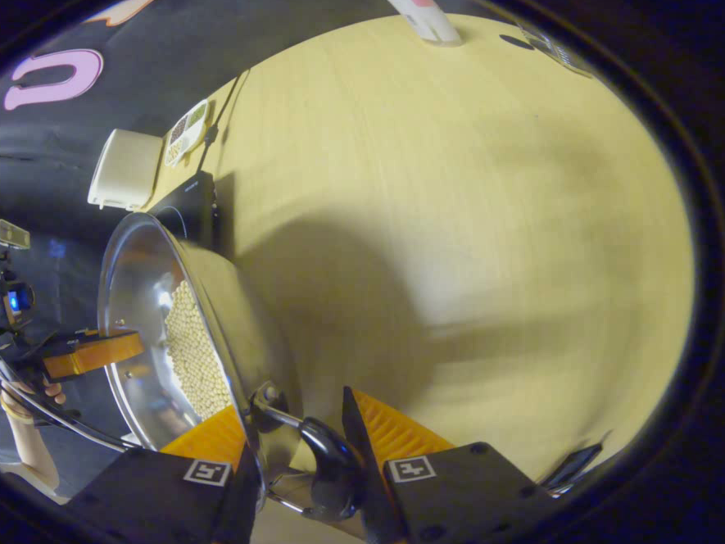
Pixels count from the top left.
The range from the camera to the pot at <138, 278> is 19.2 centimetres.
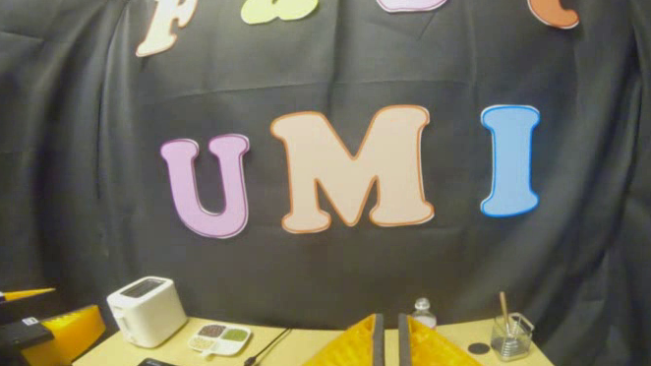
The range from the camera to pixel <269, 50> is 76.3 centimetres.
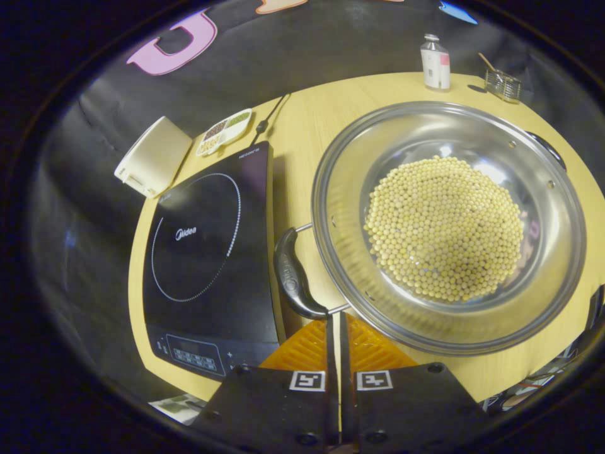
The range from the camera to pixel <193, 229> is 24.8 centimetres.
